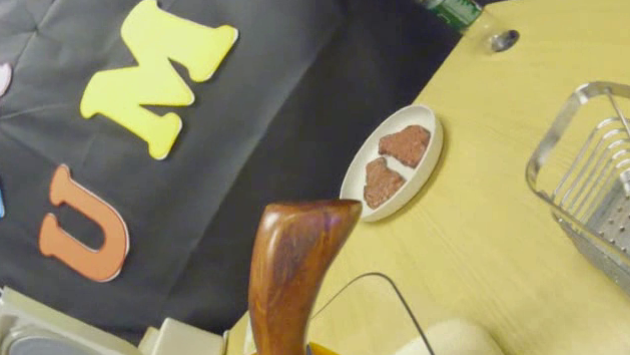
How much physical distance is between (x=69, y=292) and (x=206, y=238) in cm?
44.3

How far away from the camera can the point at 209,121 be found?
2.212 ft

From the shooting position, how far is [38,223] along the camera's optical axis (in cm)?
60.2

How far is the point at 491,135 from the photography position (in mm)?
329

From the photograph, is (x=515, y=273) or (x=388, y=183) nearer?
(x=515, y=273)

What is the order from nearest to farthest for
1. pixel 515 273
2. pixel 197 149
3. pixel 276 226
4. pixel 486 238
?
pixel 276 226 → pixel 515 273 → pixel 486 238 → pixel 197 149

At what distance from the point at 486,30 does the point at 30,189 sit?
3.426ft

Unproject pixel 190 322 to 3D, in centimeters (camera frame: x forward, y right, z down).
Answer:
(71.2, -32.2, 42.2)

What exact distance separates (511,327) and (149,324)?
2.735ft

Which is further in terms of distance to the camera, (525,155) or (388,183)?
(388,183)

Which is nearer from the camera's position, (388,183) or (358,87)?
(388,183)

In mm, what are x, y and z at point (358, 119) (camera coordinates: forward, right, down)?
(673, 92, -140)

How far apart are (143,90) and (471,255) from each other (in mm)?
728

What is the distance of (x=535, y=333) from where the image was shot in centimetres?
15.0

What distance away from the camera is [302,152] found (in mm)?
690

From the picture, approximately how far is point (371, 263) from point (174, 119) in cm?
55.0

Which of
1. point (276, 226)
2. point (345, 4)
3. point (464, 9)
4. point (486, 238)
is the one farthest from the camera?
point (345, 4)

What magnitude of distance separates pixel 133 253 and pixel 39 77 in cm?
62.2

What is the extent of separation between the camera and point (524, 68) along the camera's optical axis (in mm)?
327

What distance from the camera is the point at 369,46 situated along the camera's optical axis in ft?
2.06

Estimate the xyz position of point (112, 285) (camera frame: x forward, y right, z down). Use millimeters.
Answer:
(659, -518, 298)

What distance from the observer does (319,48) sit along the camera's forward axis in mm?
628

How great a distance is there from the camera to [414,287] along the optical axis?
11.52 inches
